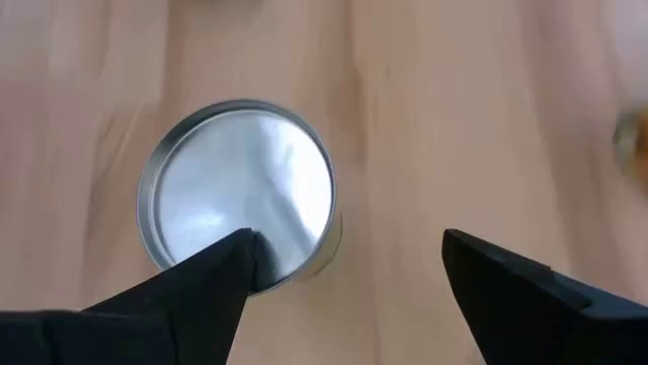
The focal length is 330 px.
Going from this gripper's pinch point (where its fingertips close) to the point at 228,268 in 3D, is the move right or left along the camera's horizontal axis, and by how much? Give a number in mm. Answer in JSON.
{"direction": "left", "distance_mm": 34}

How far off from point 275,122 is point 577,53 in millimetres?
198

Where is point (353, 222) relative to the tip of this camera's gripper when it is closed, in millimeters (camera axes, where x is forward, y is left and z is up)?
(76, -8, -2)

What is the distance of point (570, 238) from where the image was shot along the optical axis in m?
0.178

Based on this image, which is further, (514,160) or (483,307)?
(514,160)

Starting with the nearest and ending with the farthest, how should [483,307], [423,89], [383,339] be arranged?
[483,307], [383,339], [423,89]

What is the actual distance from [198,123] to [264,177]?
0.032 m

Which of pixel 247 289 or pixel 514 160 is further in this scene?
pixel 514 160

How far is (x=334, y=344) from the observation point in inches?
6.85

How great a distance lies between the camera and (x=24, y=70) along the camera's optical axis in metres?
0.213

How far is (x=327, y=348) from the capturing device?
0.570 ft

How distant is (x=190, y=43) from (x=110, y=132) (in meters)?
0.075

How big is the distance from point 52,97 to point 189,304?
0.219 m

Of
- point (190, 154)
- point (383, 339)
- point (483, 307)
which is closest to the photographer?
point (483, 307)

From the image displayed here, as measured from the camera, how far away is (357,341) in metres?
0.174

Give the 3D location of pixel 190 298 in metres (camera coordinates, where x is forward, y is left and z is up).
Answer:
(0.065, 0.026, -0.022)

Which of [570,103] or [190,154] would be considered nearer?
[190,154]

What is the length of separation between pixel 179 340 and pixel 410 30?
8.18 inches

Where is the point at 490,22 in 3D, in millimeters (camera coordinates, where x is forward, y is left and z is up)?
(203, -106, 102)

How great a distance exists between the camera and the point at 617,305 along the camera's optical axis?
0.194 ft

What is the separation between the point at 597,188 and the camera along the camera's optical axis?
18.2 cm

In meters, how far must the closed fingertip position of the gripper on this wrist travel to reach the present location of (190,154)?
0.065

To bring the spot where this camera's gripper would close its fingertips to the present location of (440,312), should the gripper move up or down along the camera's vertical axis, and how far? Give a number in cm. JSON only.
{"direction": "down", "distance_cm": 4.9}

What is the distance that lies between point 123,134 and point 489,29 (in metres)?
0.236

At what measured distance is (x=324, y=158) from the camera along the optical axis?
0.370 ft

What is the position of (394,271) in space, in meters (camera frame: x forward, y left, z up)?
(0.179, -0.040, -0.046)

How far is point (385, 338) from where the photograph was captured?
173 millimetres
